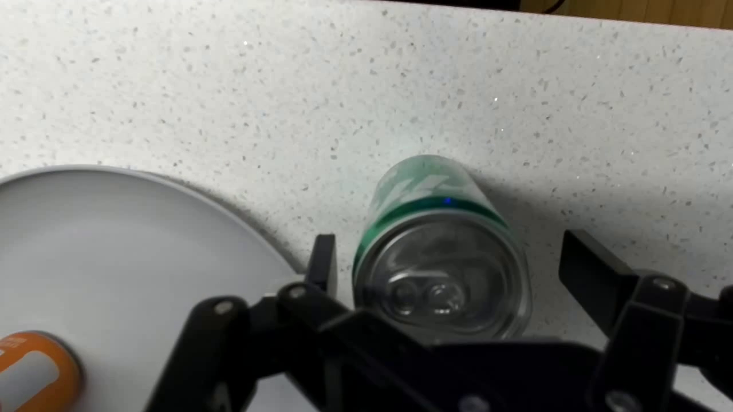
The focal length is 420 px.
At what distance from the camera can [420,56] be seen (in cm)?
20.9

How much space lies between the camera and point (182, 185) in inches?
8.46

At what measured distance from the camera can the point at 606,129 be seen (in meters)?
0.21

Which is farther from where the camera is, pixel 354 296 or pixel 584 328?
pixel 584 328

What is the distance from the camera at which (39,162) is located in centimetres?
23.3

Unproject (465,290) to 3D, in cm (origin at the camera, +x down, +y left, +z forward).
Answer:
(2.7, -2.9, 12.6)

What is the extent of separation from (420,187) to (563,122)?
0.362ft

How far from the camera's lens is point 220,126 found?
22.3 centimetres

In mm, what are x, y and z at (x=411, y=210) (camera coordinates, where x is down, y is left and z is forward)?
(3, -12, 126)

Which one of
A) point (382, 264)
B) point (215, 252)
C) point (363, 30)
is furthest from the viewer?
point (215, 252)

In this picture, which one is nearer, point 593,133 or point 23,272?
point 593,133

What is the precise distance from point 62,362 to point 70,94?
0.15 metres

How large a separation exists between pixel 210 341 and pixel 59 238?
0.20m

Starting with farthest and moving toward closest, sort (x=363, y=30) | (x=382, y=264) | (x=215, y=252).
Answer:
(x=215, y=252) → (x=363, y=30) → (x=382, y=264)

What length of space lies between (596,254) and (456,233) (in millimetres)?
51

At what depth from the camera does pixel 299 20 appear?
0.683 feet

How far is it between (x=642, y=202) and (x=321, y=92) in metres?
0.18

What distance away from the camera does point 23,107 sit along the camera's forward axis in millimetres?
226

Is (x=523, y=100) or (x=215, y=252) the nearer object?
(x=523, y=100)

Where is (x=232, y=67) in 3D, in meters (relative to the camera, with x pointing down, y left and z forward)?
(-0.069, 0.071, 0.215)

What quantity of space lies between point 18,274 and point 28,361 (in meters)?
0.05

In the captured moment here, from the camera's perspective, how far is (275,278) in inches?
9.23

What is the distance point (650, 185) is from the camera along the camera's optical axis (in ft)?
0.71
